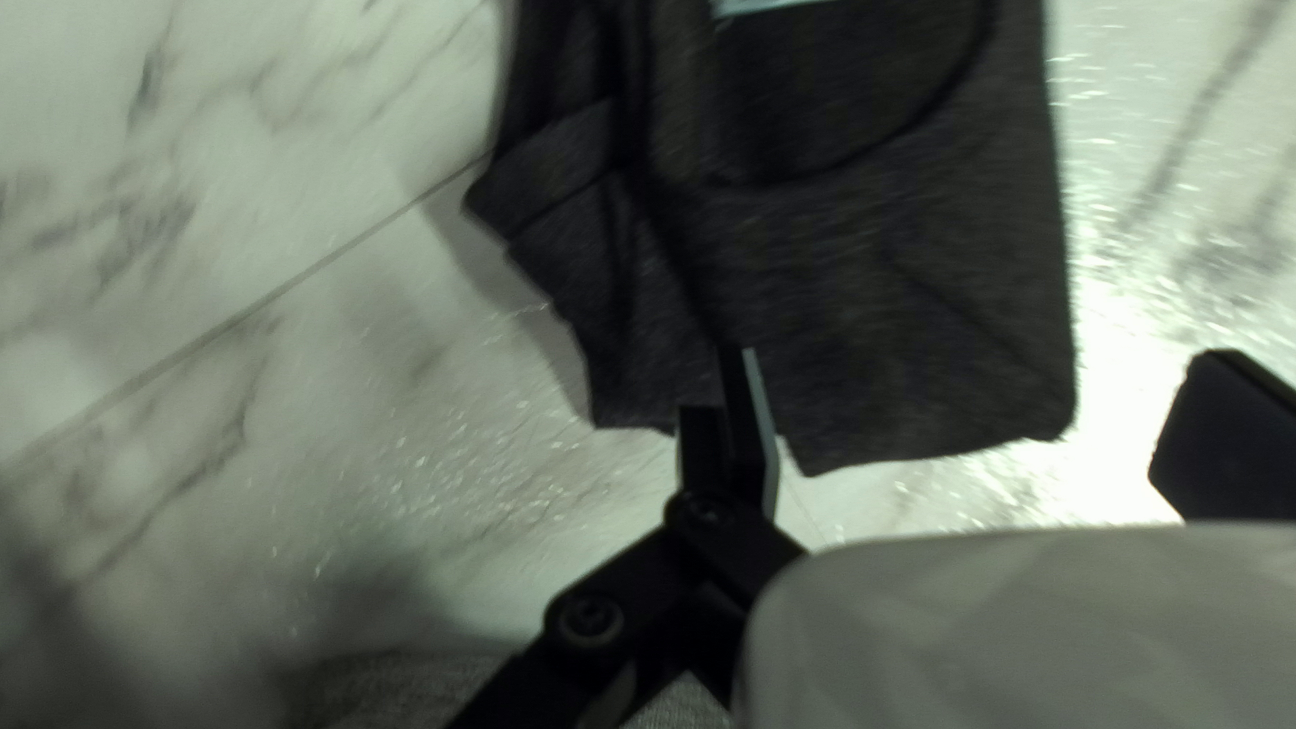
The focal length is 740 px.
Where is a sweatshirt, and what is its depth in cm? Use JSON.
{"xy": [863, 298], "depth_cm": 21.8}
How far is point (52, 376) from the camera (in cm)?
28.4
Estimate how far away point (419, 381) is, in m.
0.288
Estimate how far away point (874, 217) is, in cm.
21.8
